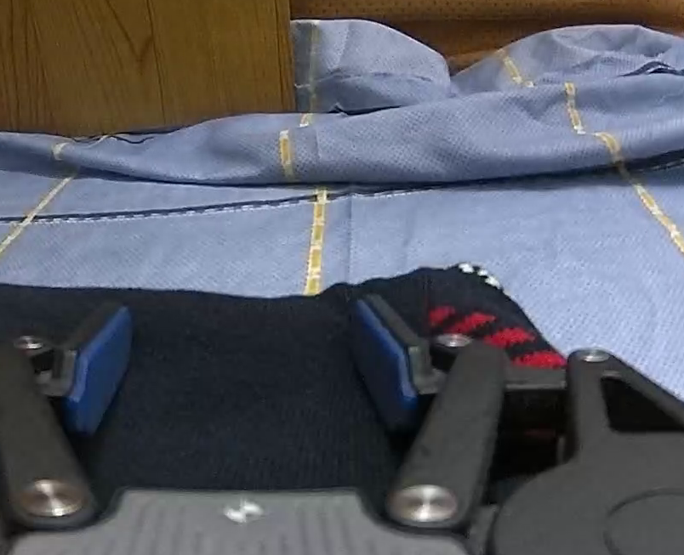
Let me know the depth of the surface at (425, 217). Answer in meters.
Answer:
roughly 0.255 meters
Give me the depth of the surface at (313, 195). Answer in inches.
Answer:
roughly 11.0 inches
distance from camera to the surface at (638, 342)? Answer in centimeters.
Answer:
roughly 18.1 centimeters
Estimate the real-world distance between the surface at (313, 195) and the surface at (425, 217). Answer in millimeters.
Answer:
roughly 54 millimeters
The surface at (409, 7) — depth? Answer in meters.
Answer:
roughly 0.364 meters
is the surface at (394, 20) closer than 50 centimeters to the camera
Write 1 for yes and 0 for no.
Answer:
1
